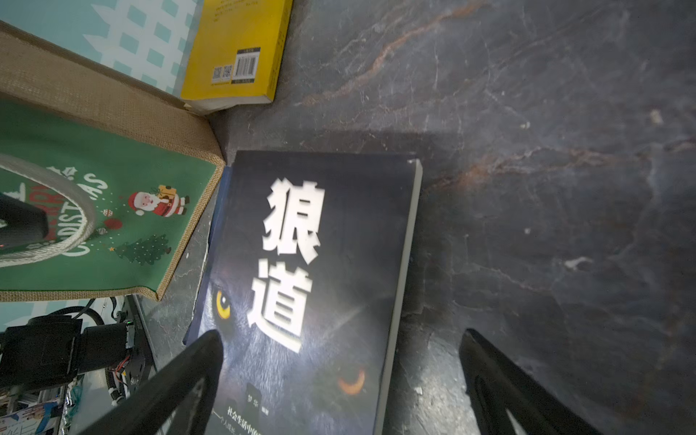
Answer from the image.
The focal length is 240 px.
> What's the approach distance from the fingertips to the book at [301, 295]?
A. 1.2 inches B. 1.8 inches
B.
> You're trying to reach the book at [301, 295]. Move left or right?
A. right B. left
B.
